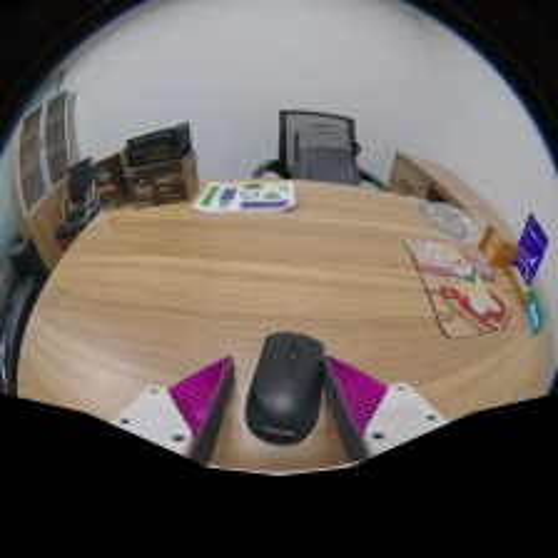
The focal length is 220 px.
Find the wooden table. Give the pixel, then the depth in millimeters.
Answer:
(225, 287), 261 millimeters

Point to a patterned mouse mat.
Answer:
(464, 285)

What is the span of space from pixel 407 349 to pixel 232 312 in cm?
20.3

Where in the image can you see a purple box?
(531, 245)

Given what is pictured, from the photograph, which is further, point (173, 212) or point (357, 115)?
point (357, 115)

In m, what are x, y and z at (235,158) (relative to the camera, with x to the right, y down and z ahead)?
(-0.328, -0.893, 1.433)

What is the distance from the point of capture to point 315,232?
0.344m

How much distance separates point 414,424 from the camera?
0.062 m

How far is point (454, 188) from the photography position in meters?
0.692

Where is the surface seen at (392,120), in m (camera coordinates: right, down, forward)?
(0.831, -1.155, 1.109)

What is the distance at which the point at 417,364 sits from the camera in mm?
192

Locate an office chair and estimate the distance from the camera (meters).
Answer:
[320, 145], 0.913 meters

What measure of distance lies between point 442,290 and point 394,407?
270 mm

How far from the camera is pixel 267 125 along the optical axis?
125.0cm

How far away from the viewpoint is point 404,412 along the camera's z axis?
2.91 inches

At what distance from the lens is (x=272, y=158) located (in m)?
1.434

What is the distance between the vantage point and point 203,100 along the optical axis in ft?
3.507

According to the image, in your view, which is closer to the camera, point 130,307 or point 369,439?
point 369,439

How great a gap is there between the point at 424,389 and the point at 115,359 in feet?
1.125

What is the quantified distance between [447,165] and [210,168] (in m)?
1.823

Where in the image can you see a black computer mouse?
[285, 389]
